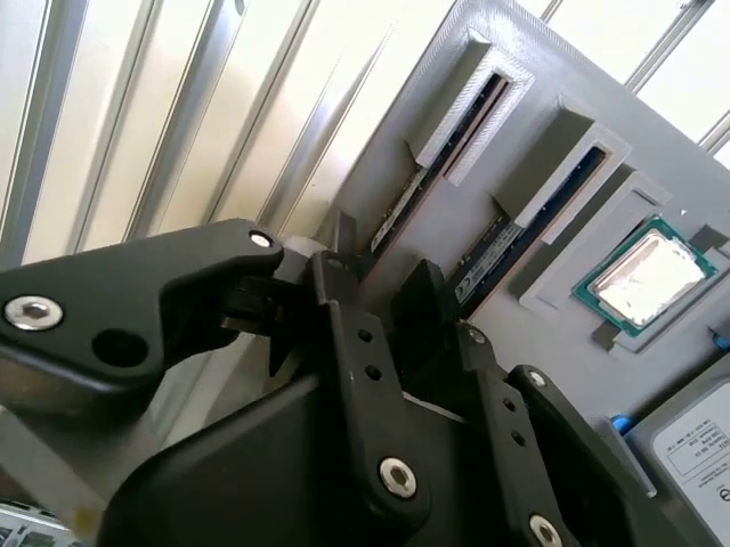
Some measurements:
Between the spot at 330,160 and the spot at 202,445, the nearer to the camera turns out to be the spot at 202,445.
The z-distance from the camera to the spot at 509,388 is 100 millimetres.
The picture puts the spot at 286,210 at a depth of 162 millimetres.
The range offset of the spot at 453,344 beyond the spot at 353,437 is 52 millimetres.
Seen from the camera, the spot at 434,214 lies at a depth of 158 millimetres.
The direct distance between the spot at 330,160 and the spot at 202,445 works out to 112 millimetres.
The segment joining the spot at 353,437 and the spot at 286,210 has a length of 111 millimetres.
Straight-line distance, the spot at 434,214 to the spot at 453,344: 57 millimetres.
